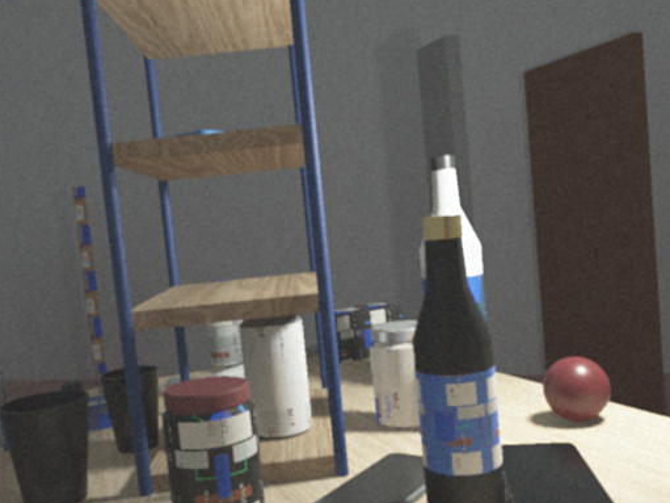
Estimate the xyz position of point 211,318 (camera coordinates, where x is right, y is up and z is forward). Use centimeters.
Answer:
(-11.3, -6.1, 63.4)

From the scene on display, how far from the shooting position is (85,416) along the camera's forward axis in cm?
63.4

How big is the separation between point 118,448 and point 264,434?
0.183m

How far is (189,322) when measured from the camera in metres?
0.633

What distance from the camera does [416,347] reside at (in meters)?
0.533

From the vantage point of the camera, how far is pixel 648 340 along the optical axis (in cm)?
260.9

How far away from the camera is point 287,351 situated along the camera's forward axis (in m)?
0.708

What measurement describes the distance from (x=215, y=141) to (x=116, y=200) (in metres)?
0.104

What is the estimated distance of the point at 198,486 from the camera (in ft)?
1.762

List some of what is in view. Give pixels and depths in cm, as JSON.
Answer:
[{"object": "can", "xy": [277, 374], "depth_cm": 70.4}, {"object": "phone", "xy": [374, 493], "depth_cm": 57.7}, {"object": "cup", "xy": [49, 447], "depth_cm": 60.2}]

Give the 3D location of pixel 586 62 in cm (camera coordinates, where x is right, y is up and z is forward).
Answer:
(95.3, 71.5, 274.8)

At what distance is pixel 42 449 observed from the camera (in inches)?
23.66

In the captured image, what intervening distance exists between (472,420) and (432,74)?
1810mm

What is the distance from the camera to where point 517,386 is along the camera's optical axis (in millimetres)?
908

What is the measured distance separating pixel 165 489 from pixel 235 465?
0.439ft
